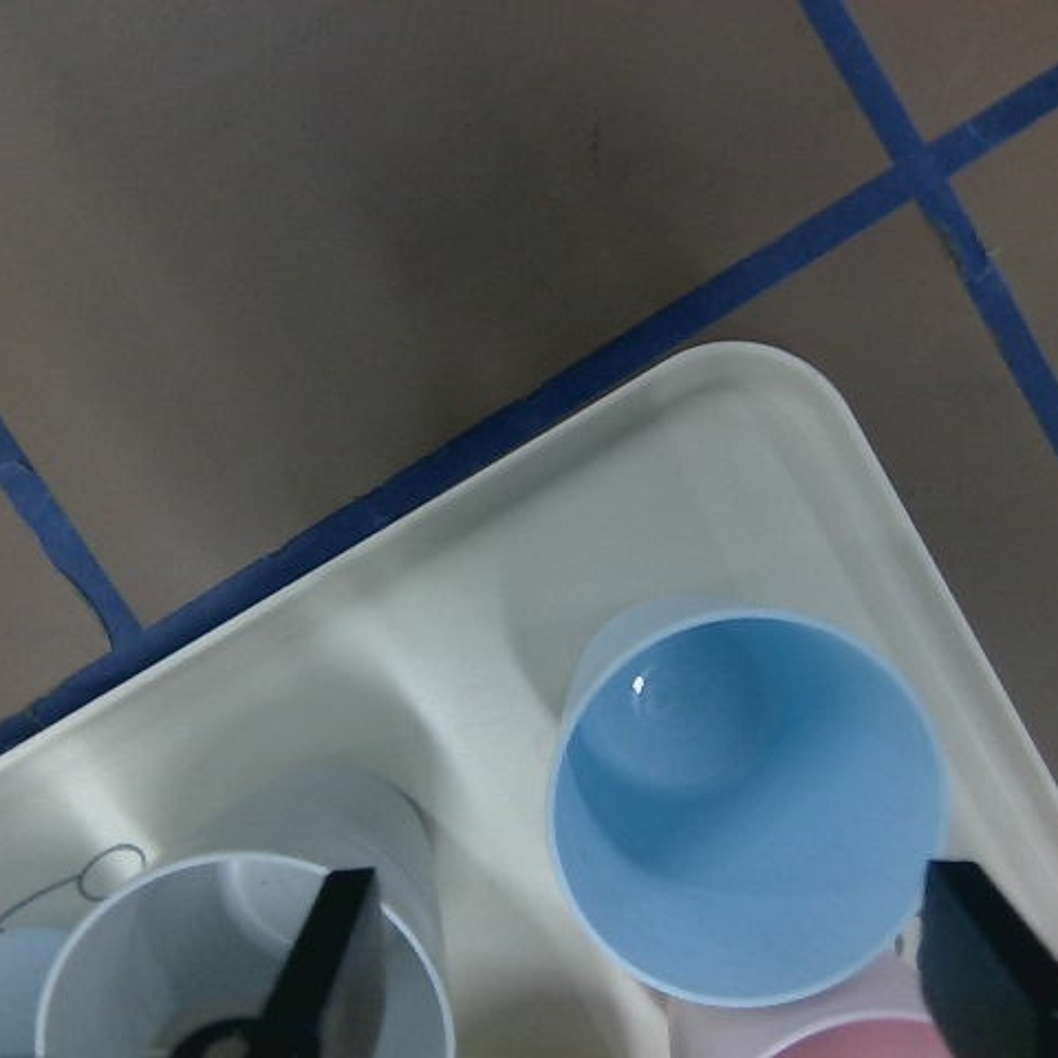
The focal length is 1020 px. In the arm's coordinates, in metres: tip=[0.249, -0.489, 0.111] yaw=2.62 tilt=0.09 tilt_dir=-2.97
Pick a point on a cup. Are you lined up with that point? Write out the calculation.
Cup: at (750, 792)
Where the gripper would land: (592, 738)
Error right in the image: about 0.040 m
Error up in the image: about -0.015 m
Image right, in the arm's axes = (cos(yaw), sin(yaw)) = (cos(2.62), sin(2.62)) = (-0.867, 0.498)
Image up, in the arm's axes = (-sin(yaw), cos(yaw)) = (-0.498, -0.867)
Move = error right * image right + error up * image up = 0.040 * (-0.867, 0.498) + (-0.015) * (-0.498, -0.867) = (-0.027, 0.033) m
Target = tip + move = (0.249, -0.489) + (-0.027, 0.033) = (0.222, -0.456) m
Distance to move = sqrt((-0.027)^2 + 0.033^2) = 0.043 m
Lined up (within 0.02 m)? 0.043 >= 0.02, so no
